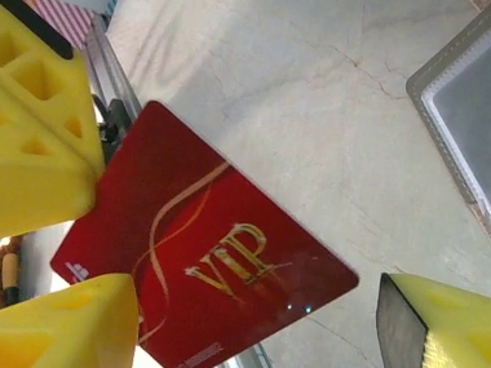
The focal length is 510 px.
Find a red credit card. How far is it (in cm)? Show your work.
Location: (225, 269)
Endpoints: (100, 181), (274, 333)
Apparent size = √((274 - 100)² + (333 - 181)²) = 231 px
Actual size ≈ 5.3 cm
Depth = focal length · actual size / apparent size = 510 · 5.3 / 231 = 11.7 cm
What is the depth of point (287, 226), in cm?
10.3
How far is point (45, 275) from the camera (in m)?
0.626
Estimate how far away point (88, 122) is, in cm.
12.4
